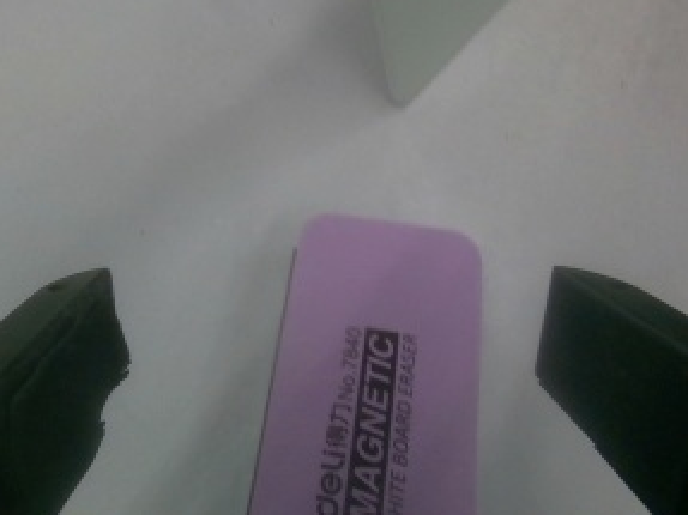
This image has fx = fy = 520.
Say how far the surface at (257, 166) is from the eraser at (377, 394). That's roughly 100 millimeters.
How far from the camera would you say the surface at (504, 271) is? Roughly 183 millimeters from the viewpoint.
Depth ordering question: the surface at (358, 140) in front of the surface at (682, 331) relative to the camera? No.
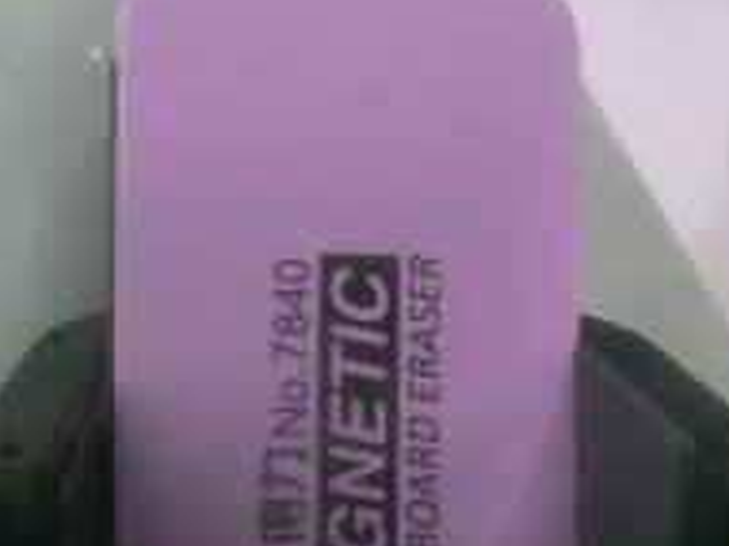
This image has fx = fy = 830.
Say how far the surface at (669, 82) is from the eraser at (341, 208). That's roughly 386 millimeters.
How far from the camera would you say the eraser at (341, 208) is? Roughly 90 millimeters from the viewpoint.
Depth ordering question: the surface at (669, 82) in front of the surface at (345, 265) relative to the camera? No.
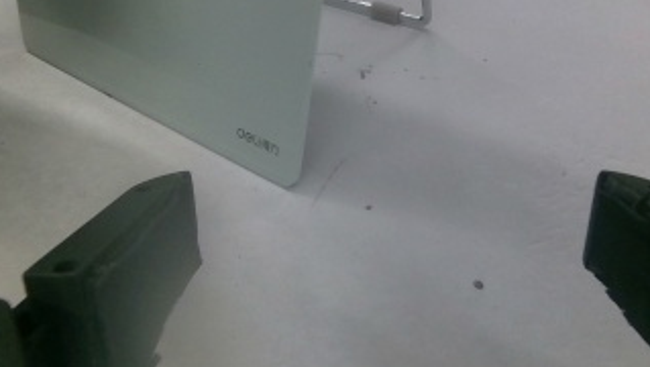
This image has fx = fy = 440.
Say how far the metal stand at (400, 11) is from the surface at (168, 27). That's roughly 136 millimeters.
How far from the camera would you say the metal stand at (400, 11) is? Roughly 254 millimeters from the viewpoint.
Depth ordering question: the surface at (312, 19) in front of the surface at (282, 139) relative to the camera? Yes.
